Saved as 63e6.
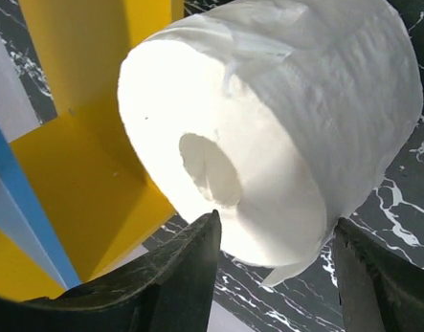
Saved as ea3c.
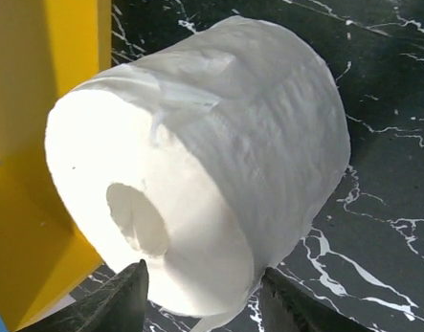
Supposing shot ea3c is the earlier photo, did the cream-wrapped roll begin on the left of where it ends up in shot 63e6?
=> yes
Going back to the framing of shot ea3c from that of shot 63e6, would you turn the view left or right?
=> right
